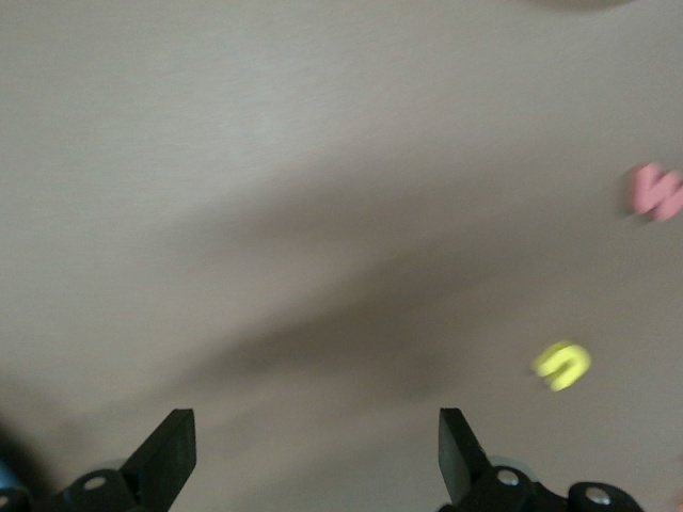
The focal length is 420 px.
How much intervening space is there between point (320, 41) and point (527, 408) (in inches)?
9.45

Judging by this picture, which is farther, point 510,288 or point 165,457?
point 510,288

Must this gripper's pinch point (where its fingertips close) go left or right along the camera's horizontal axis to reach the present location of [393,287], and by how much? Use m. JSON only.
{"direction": "right", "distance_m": 0.037}

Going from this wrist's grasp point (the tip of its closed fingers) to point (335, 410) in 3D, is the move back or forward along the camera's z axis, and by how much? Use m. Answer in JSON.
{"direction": "forward", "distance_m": 0.076}

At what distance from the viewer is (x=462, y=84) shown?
0.21 meters

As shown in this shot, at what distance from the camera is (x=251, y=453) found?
24.1 centimetres

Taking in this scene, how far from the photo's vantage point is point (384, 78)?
203 mm

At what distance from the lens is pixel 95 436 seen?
228mm

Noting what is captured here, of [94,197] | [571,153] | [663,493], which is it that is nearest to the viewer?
[94,197]

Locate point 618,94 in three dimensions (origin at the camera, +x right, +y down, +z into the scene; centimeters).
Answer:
(14.6, -8.9, 21.9)

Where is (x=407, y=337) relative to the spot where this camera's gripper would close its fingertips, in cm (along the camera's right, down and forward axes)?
(4.6, -1.9, 7.1)

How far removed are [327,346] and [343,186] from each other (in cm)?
8.8

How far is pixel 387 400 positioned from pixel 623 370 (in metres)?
0.15

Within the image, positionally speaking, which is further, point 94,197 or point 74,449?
point 74,449

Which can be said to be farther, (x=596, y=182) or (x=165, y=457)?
(x=596, y=182)

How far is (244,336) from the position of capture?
0.737 feet

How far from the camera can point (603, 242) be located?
23.6 centimetres

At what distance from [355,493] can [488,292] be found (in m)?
0.15

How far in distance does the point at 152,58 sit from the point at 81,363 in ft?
0.52

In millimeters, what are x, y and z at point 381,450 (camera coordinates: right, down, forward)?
(22, 115, 250)

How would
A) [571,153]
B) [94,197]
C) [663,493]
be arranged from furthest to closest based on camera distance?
[663,493] → [571,153] → [94,197]

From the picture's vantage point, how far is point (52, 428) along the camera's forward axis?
224mm

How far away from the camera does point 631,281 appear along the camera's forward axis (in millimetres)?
244

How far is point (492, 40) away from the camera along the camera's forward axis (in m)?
0.20

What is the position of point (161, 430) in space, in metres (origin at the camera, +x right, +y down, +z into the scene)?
(-0.058, 0.054, 0.131)

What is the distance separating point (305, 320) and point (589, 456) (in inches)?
8.25

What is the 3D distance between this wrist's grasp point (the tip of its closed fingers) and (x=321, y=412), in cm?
8.0
